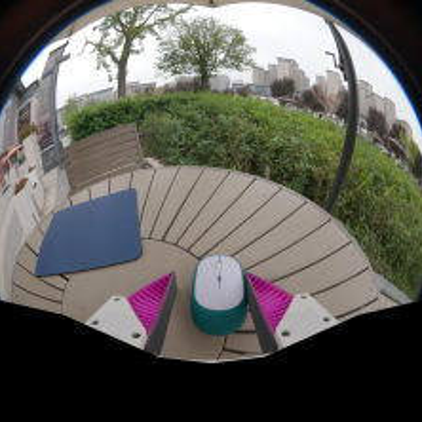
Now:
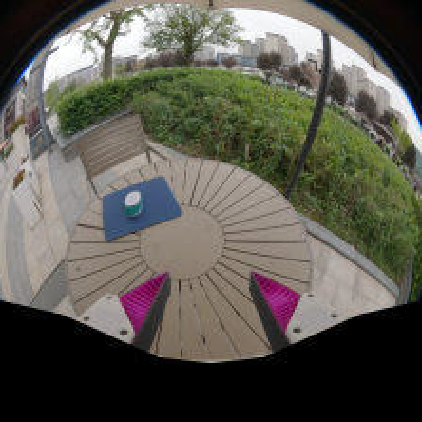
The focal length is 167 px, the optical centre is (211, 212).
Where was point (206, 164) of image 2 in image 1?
[209, 172]
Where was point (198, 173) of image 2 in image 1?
[193, 185]
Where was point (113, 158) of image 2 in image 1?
[101, 173]
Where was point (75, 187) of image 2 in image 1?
hidden
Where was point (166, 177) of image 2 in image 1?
[139, 190]
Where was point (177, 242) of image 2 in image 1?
hidden
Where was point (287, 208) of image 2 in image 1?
[348, 242]
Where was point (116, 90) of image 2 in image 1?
[129, 110]
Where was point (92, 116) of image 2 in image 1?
hidden
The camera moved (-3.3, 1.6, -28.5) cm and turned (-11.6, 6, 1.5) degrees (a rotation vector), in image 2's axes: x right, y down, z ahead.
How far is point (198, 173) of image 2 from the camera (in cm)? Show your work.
Same point in image 1: (193, 185)
Lens distortion: small
Without the rotation = (193, 185) rotated by (11.6, -6, -1.5) degrees = (172, 149)
Disparity in x = 172 - 198 = -26 px
Pixels from centre = 172 - 211 = -39 px
Depth = (focal length * move right - pixels from centre * move ahead) / disparity = (167 * (-3.3) - (-39) * (-28.5)) / (-26) = (-551.1 - 1111.5) / (-26) = -1662.6 / (-26) = 63.9 cm
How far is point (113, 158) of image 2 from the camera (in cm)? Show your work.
Same point in image 1: (101, 173)
Lens distortion: too large to triangulate
Estimated depth: about 89.5 cm
